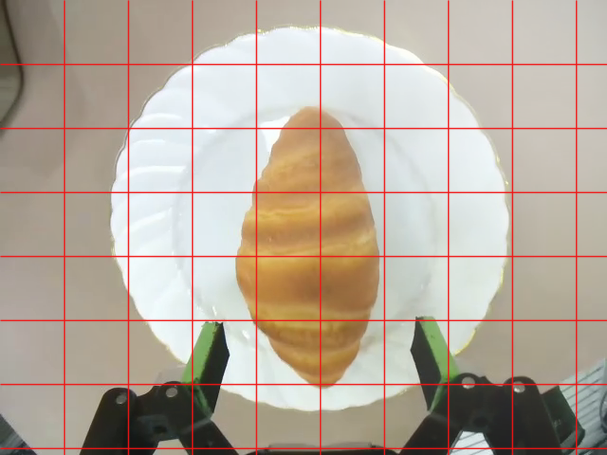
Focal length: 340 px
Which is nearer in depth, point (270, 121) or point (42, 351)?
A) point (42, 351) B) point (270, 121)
B)
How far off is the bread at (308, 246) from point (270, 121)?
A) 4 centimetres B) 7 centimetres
B)
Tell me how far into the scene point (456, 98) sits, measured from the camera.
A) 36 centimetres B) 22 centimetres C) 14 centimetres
C)
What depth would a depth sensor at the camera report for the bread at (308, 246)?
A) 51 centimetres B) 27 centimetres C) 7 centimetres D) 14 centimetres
D)
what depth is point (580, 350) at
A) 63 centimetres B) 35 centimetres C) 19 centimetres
C)
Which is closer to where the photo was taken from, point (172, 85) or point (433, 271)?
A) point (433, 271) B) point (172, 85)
B)
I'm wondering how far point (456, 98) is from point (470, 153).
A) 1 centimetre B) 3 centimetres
B)
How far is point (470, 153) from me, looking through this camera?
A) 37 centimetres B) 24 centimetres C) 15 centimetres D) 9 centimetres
C)
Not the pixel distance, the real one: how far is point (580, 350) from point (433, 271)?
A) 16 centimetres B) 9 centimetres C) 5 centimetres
A)
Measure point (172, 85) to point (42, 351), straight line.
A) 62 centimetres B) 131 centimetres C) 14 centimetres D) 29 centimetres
D)
